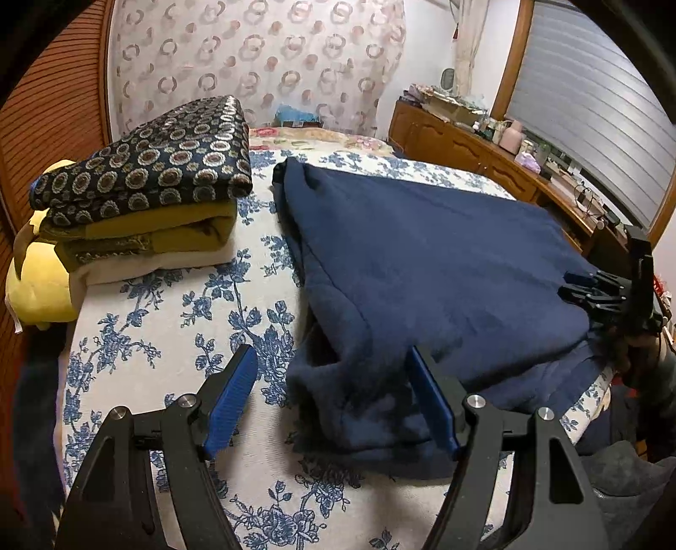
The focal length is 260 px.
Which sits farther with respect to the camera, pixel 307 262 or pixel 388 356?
pixel 307 262

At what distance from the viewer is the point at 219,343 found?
0.145m

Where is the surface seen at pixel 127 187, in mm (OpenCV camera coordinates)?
(-129, -61, 119)

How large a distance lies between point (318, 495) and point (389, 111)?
8.074 ft

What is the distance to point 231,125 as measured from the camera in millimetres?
191

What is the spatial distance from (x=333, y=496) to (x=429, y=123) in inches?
81.84

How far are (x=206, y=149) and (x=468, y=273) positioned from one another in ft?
0.704

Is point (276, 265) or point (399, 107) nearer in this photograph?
point (276, 265)

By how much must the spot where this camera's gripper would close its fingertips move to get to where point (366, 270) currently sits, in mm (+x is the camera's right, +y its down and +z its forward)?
(21, -44, 28)

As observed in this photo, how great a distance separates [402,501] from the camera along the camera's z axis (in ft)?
0.324

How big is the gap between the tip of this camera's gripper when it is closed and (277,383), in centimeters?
3.6

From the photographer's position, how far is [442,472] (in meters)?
0.104

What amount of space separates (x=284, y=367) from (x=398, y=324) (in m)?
0.068

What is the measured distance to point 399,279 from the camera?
0.161 metres

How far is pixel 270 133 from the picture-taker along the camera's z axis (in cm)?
110.8

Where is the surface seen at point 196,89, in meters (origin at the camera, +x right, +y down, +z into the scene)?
(-0.976, -1.409, 1.298)

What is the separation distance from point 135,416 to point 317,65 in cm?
217.6

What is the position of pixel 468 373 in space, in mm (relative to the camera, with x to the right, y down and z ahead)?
(77, 50, 128)

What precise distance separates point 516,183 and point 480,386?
142.9cm

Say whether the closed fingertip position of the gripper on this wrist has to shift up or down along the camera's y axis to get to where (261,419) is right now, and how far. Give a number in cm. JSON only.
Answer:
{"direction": "down", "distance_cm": 3.5}

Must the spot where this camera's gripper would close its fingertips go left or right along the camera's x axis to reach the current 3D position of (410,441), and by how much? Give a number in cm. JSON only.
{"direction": "right", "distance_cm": 3.7}

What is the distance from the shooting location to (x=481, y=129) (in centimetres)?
140.0

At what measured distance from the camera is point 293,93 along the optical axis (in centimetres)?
157.1

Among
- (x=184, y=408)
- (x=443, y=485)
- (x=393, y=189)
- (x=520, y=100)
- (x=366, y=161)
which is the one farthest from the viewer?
(x=520, y=100)

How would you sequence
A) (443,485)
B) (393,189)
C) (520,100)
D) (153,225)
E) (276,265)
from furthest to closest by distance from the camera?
(520,100), (393,189), (276,265), (153,225), (443,485)

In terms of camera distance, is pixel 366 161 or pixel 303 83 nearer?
pixel 366 161

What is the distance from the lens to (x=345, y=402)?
10.0 cm
